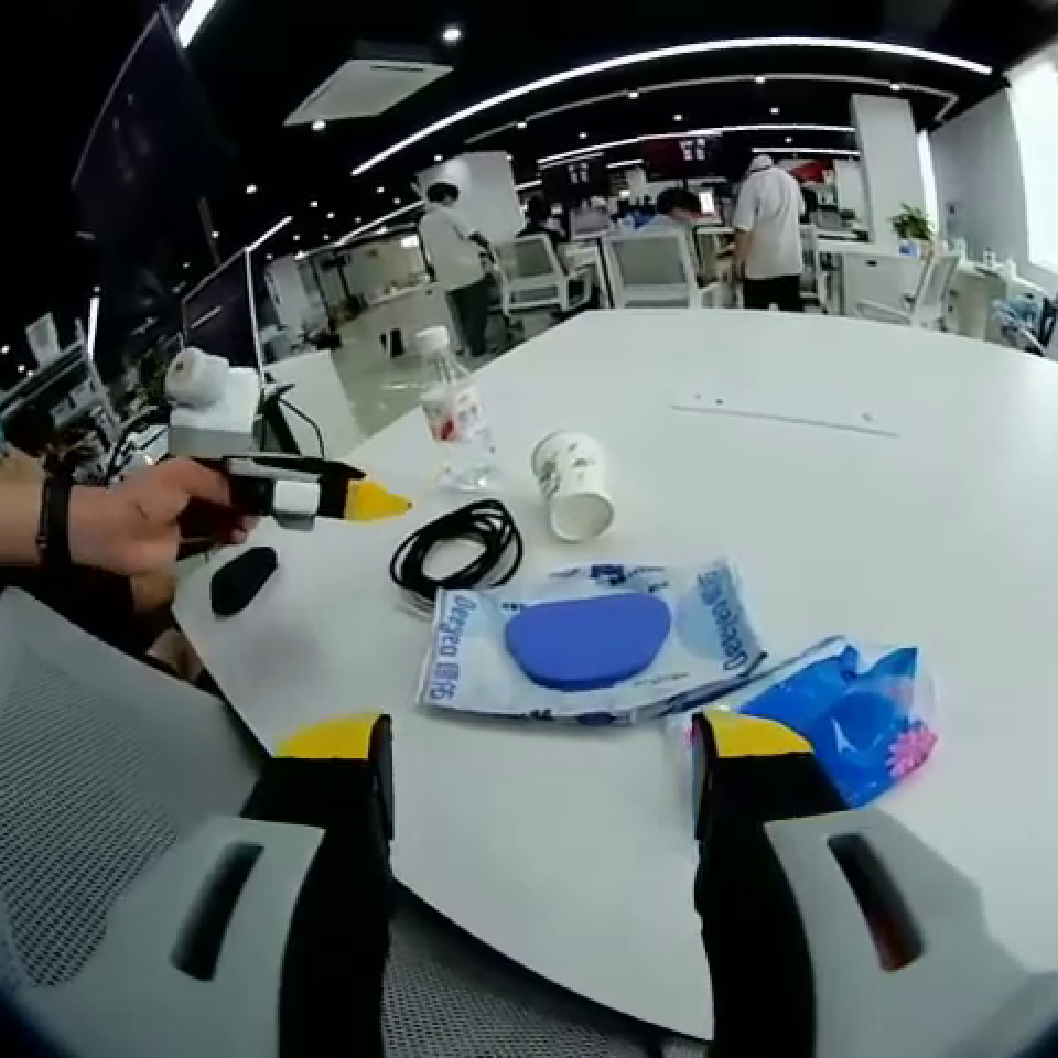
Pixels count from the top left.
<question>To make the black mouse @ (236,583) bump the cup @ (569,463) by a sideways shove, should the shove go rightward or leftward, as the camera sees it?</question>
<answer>rightward</answer>
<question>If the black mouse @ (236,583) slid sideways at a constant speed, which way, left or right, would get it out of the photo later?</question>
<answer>right</answer>
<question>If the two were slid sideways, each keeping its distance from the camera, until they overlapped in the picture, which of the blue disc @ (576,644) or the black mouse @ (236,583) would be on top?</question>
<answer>the blue disc</answer>
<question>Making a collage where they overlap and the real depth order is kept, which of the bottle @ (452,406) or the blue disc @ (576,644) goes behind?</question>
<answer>the bottle</answer>
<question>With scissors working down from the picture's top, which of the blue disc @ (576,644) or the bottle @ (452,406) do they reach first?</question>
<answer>the bottle</answer>
